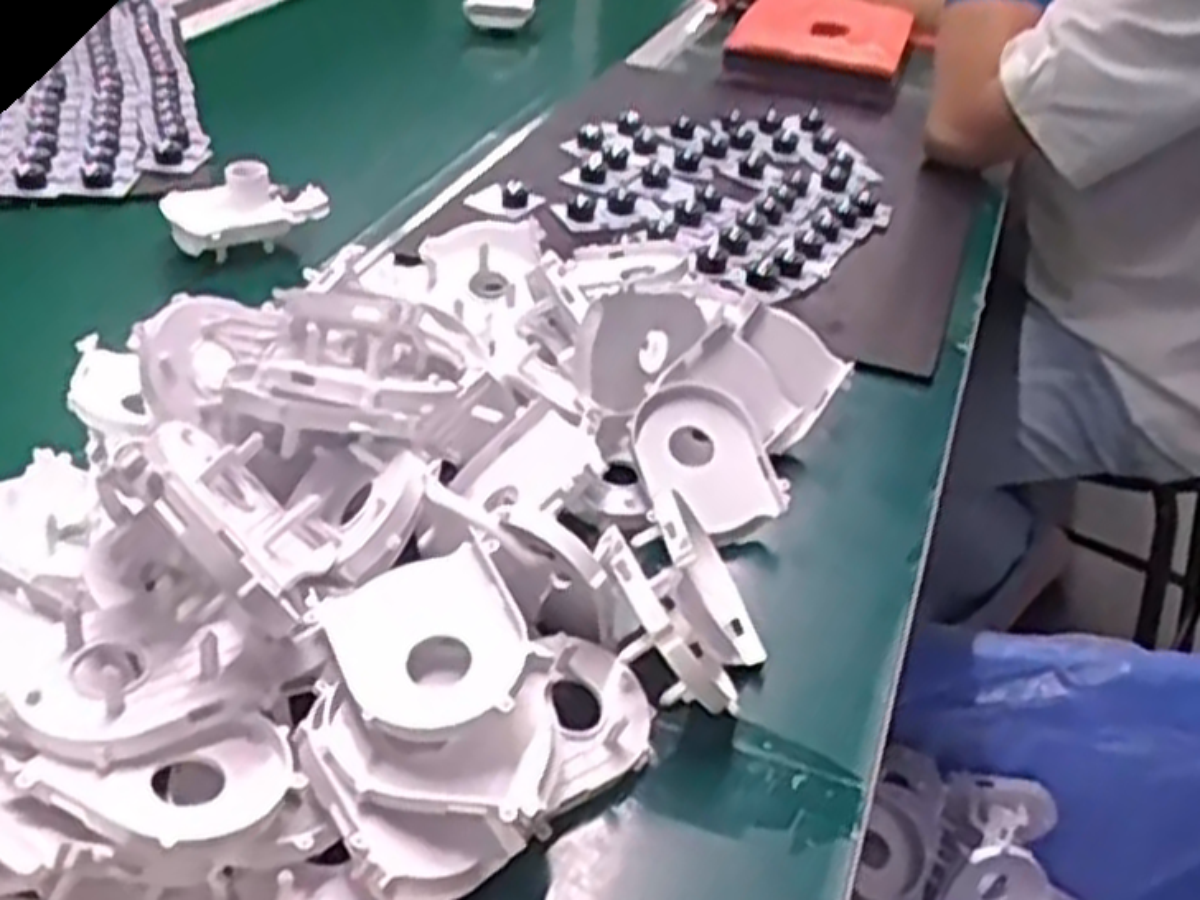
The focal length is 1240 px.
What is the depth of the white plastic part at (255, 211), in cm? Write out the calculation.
Edges: (183, 252), (320, 186)
Real size ~ 10.0 cm
Size in the image = sqrt((320 - 183)**2 + (252 - 186)**2) = 152 px
Depth = focal length * real size / size in the image = 1240 * 10.0 / 152 = 81.6 cm
